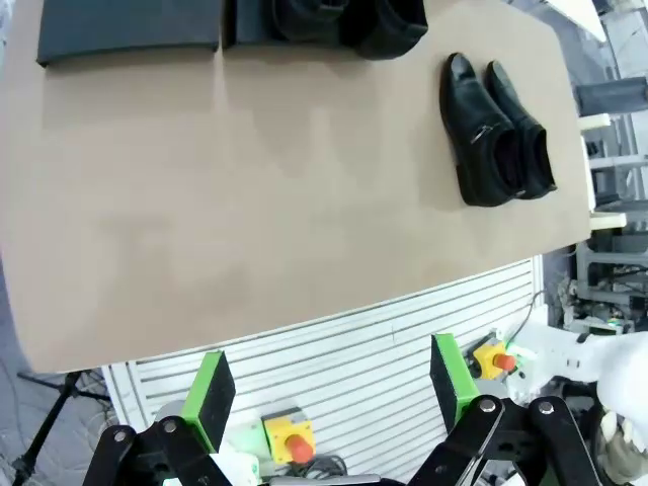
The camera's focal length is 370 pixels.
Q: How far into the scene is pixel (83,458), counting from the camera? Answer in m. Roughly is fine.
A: Roughly 1.05 metres from the viewpoint.
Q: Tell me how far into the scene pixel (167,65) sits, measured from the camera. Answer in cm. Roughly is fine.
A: Somewhere near 38 centimetres.
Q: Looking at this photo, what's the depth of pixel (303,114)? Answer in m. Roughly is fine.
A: Close to 0.46 metres.
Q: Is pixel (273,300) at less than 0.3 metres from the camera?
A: no
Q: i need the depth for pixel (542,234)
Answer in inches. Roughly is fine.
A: Maybe 28 inches.
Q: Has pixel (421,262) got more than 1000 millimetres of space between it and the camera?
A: no
